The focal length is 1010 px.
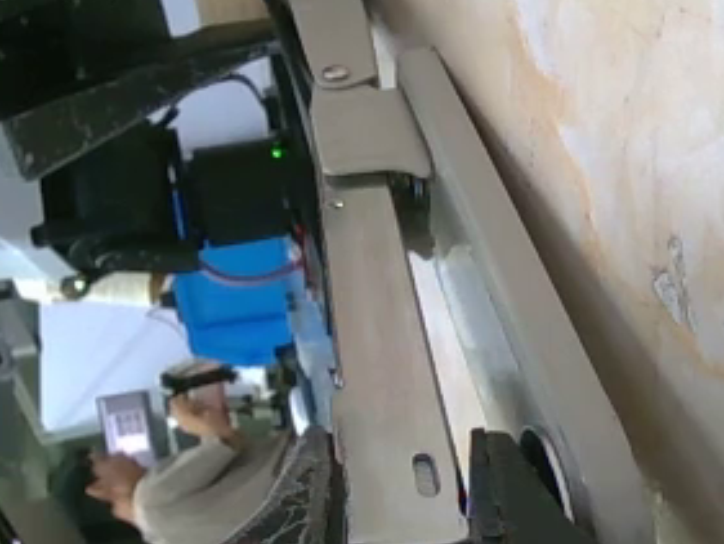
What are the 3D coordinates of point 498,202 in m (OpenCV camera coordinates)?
(0.024, -0.012, 0.179)

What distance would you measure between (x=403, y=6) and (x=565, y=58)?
11.7 cm

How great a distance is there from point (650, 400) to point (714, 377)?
0.073 feet

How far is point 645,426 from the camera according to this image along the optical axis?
5.44 inches

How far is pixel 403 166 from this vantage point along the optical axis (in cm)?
20.6

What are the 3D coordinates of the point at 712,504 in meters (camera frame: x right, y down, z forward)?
(0.043, 0.028, 0.119)

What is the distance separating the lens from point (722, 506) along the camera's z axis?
0.117 metres

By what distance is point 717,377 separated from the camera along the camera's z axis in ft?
0.369

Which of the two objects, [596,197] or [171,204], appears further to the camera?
[171,204]

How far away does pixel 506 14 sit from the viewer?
17.1 cm

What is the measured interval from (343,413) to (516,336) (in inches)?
1.12

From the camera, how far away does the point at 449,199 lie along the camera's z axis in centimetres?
19.0

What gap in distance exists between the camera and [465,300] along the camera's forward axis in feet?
0.597

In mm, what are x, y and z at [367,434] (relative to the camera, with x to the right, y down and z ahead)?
(1, 24, 147)

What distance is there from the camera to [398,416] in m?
0.150

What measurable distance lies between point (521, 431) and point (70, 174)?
47.8 cm

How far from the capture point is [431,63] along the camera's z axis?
0.730 ft

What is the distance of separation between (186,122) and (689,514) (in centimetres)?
56.1

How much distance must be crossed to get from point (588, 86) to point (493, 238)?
0.130ft
